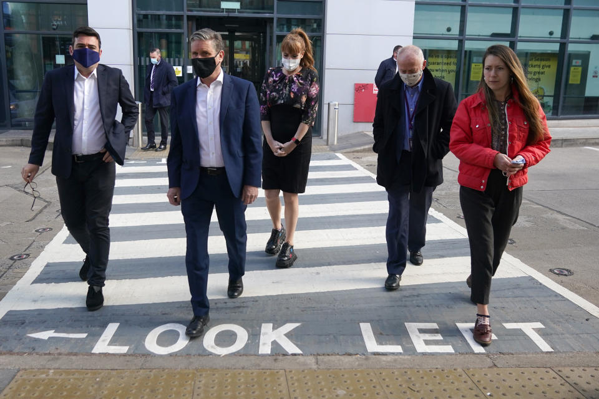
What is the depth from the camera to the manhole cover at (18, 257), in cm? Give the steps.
Opposite edges: (9, 258), (29, 255)
Physical size parallel to the image plane ≈ 20.1 cm
Size in pixels = √((29 − 9)² + (258 − 255)²) = 20 px
Focal length ≈ 590 px
Depth = focal length × physical size / size in pixels = 590 × 20.1 / 20 = 593.0 cm
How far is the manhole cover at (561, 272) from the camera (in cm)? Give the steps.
Opposite edges: (549, 270), (573, 272)
Physical size parallel to the image plane ≈ 22.7 cm
Size in pixels = √((573 − 549)² + (272 − 270)²) = 24 px
Depth = focal length × physical size / size in pixels = 590 × 22.7 / 24 = 558.0 cm
